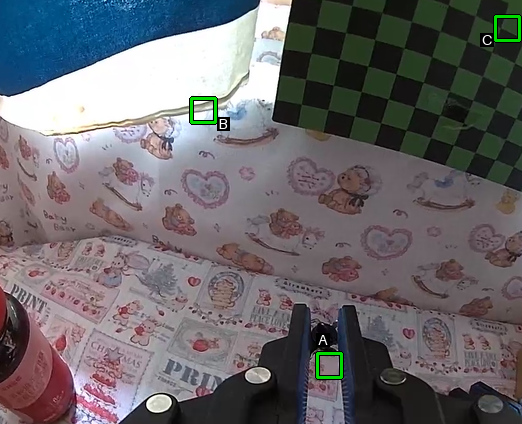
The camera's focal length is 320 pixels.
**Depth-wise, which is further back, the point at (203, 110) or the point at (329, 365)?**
The point at (329, 365)

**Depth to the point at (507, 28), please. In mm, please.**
92 millimeters

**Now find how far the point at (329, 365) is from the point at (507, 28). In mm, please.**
225 millimeters

